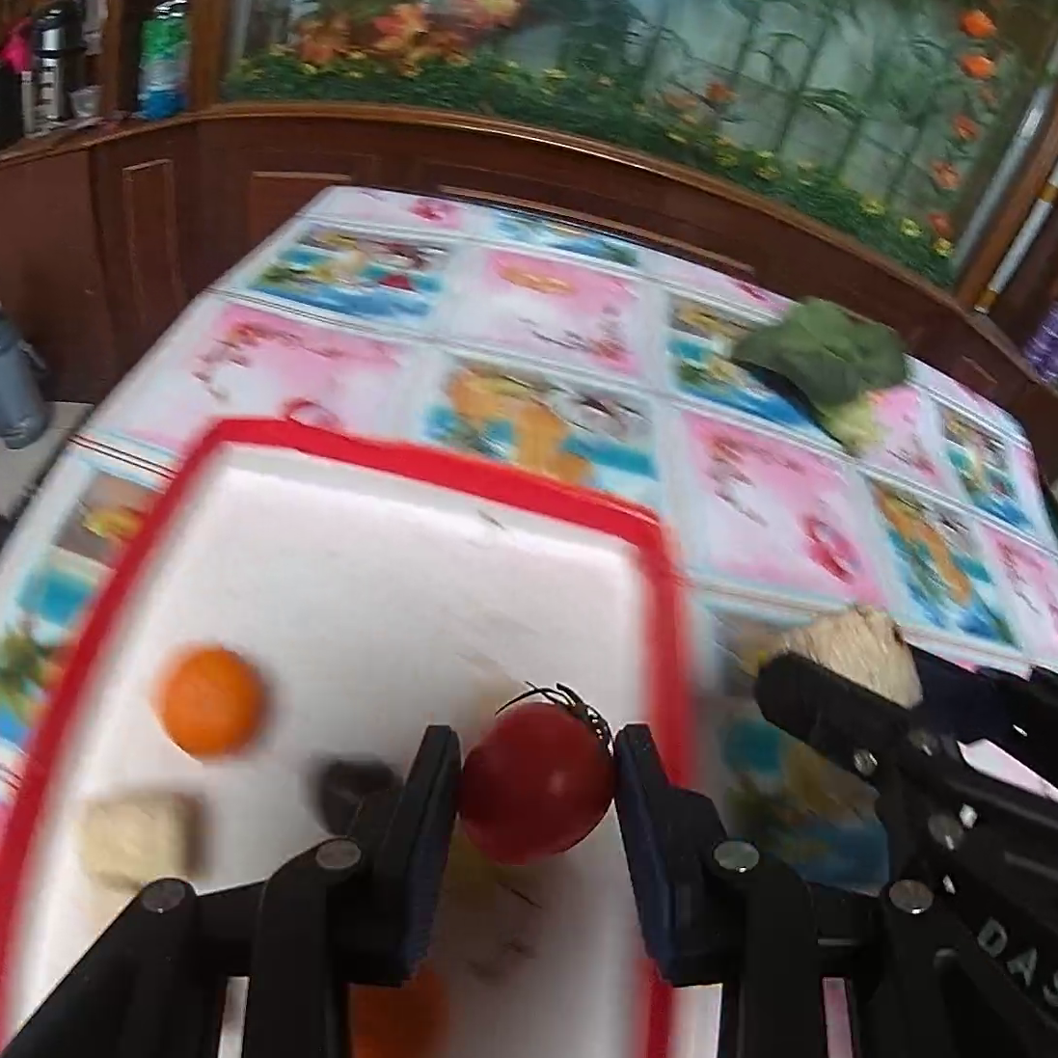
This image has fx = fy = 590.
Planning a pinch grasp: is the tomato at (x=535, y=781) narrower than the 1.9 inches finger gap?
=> Yes.
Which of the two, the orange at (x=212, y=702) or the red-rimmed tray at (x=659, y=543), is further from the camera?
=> The red-rimmed tray.
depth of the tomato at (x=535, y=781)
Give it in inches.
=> 4.2 inches.
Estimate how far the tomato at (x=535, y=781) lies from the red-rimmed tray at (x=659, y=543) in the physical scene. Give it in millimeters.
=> 144 millimeters.
